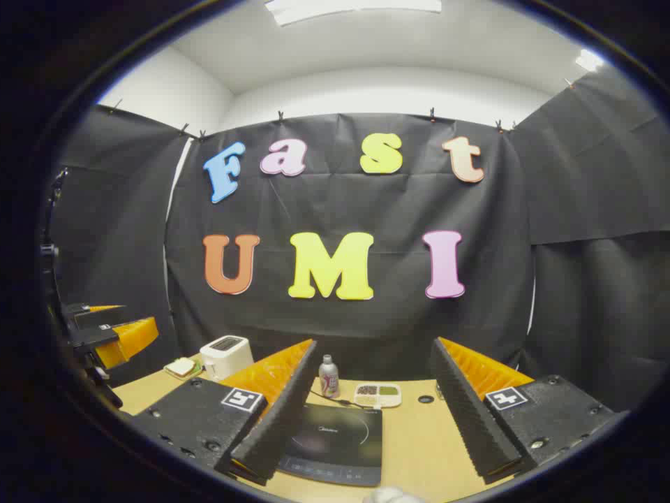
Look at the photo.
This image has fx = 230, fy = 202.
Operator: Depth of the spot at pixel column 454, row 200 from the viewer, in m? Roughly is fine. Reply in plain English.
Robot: Close to 0.88 meters.
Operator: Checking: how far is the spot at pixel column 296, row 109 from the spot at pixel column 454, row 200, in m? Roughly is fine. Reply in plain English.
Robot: Just about 1.17 meters.
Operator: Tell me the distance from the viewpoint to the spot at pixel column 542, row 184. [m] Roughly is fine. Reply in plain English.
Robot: The camera is 0.63 meters from the spot at pixel column 542, row 184.
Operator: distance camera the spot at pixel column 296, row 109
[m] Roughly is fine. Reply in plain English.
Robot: The camera is 1.17 meters from the spot at pixel column 296, row 109.
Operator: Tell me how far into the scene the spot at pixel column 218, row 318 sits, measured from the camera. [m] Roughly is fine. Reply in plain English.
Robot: Roughly 0.97 meters.
